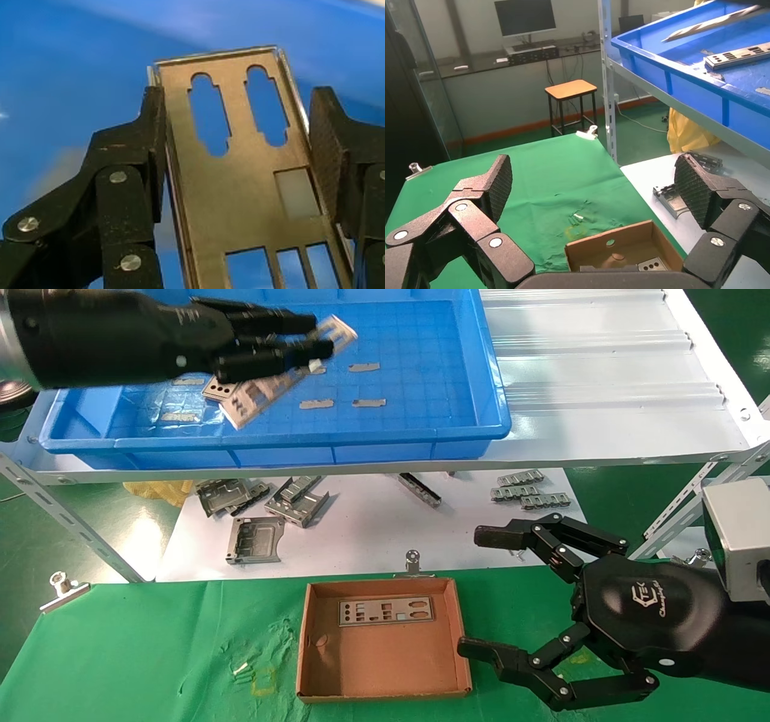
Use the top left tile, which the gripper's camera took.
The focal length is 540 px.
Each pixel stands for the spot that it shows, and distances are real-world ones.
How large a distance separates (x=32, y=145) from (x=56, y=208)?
224 mm

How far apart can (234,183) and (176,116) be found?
2.9 centimetres

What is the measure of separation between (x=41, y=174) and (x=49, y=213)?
209 mm

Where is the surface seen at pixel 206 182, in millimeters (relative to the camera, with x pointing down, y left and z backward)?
(11, -4, -157)

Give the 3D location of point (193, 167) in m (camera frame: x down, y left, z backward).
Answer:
(0.006, 0.000, -0.160)

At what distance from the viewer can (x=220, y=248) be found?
148 mm

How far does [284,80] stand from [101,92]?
0.206 m

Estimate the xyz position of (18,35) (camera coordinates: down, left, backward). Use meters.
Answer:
(-0.080, 0.127, -0.391)

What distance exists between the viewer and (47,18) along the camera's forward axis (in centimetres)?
40.5

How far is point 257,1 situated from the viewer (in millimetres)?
357

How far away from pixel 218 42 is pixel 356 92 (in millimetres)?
104

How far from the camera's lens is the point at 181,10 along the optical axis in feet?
1.265

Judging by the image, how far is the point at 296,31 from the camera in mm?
358

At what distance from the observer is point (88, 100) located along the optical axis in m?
0.354

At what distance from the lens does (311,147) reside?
161mm

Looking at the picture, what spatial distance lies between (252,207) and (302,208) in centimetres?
1.4

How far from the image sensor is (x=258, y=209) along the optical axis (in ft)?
0.501

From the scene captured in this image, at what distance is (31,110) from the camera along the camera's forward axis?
1.135ft

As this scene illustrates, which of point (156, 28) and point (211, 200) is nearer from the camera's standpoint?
point (211, 200)
